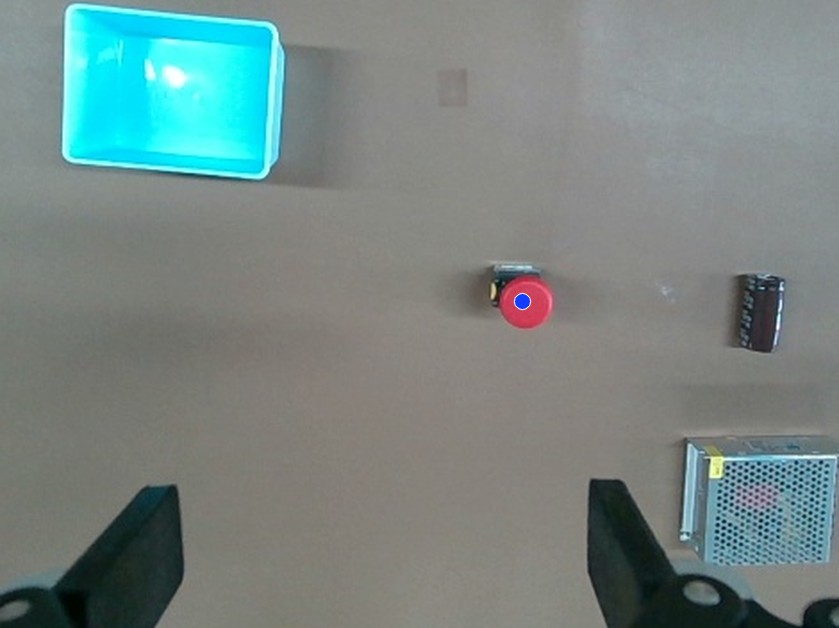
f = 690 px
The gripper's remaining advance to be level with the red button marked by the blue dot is 34.1 centimetres.
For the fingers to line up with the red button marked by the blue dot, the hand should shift 7.5 centimetres right.
